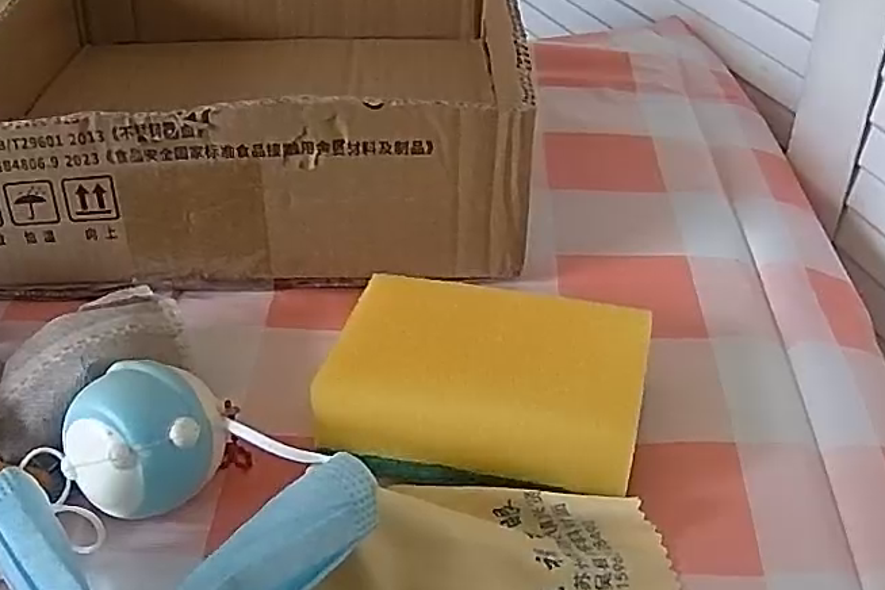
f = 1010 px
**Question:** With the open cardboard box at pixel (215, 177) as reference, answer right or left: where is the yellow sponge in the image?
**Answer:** right

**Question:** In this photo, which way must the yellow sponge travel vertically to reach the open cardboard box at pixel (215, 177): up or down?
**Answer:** up

